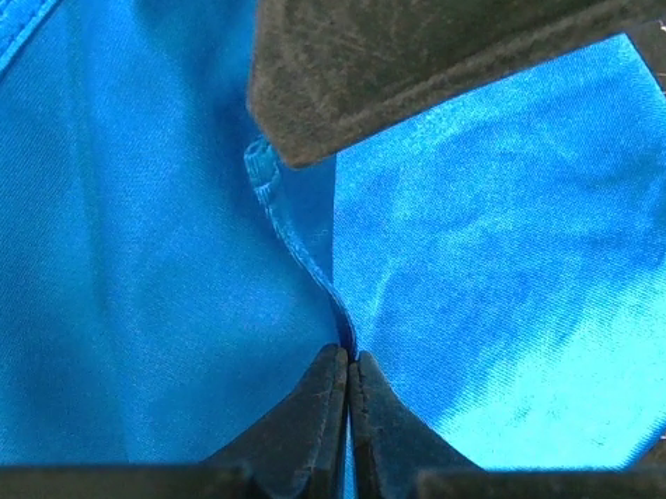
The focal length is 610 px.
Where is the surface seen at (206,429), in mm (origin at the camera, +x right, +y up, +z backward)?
(-35, -50, -166)

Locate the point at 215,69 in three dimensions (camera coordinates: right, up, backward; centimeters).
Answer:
(-2.8, 4.4, -15.1)

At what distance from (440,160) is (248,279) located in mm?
64

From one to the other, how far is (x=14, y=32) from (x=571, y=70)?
14.2 centimetres

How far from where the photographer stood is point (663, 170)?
7.16 inches

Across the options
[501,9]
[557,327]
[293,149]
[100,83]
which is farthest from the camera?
[557,327]

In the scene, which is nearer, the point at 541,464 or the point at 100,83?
the point at 100,83

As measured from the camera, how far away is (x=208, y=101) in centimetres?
15.1

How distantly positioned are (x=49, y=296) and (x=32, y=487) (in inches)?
5.19

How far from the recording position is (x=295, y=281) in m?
0.16

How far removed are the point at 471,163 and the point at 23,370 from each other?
0.13 meters

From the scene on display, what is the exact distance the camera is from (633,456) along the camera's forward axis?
0.20 meters

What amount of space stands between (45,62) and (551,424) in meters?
0.18

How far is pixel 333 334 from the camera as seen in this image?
0.549 ft

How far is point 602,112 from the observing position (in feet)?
0.57

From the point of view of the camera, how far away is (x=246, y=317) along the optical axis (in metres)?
0.16

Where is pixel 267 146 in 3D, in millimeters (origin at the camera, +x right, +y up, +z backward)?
(-17, 26, -158)

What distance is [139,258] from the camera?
153mm

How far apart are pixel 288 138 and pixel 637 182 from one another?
0.456 feet

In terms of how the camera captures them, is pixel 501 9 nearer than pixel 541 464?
Yes

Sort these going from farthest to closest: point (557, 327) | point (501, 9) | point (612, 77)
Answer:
point (557, 327), point (612, 77), point (501, 9)

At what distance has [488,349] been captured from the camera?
19.1cm

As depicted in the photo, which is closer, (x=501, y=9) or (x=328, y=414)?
(x=501, y=9)
